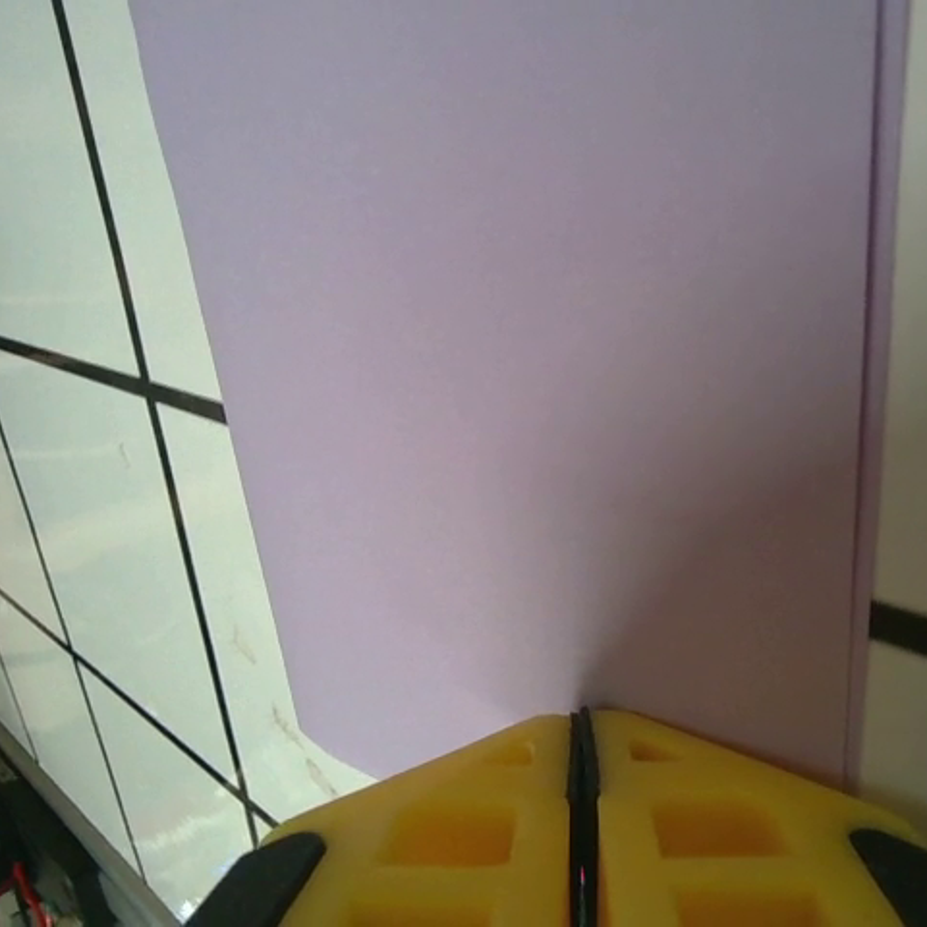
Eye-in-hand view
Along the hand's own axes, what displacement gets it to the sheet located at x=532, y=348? I'd say 0.6 cm left, 4.8 cm up and 0.9 cm forward.
